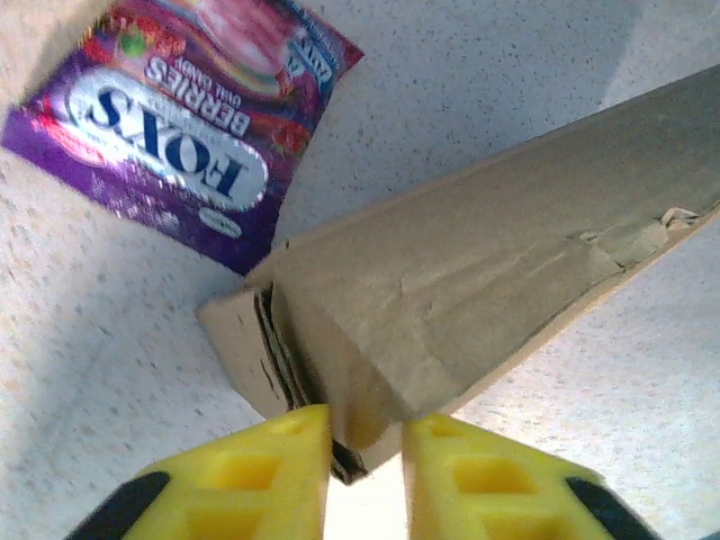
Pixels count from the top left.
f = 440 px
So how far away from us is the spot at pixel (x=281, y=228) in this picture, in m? about 0.265m
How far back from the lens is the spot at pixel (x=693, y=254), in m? about 0.453m
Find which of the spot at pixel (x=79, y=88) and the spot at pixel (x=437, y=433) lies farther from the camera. the spot at pixel (x=79, y=88)
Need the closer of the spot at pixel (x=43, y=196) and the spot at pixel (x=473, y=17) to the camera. the spot at pixel (x=43, y=196)
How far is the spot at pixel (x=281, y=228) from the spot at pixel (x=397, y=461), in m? about 0.169m
